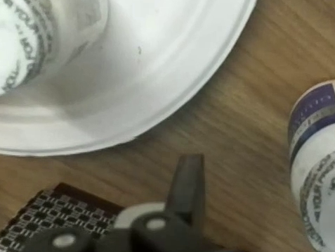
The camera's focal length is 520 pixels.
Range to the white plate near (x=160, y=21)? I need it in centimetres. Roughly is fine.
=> 23 cm
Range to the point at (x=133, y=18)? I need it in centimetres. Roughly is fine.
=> 23 cm
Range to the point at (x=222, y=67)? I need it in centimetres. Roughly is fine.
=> 23 cm
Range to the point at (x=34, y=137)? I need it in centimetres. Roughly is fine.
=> 24 cm
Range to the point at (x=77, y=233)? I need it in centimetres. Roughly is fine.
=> 12 cm
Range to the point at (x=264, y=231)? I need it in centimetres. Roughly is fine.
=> 26 cm
